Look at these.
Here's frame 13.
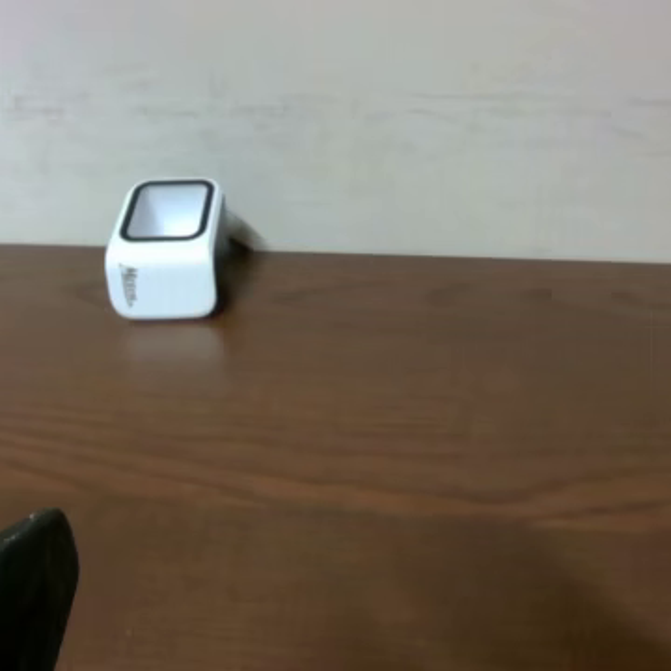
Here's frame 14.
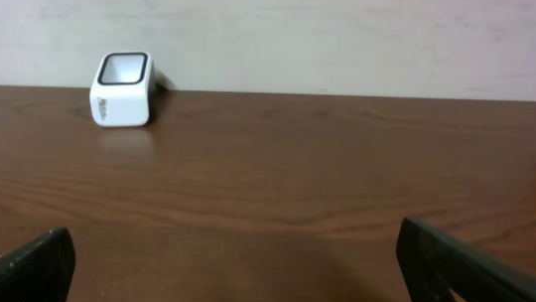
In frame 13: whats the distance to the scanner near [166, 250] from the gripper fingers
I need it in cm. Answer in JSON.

{"answer_cm": 41.7}

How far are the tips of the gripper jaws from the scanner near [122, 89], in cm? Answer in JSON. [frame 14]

{"answer_cm": 41.8}

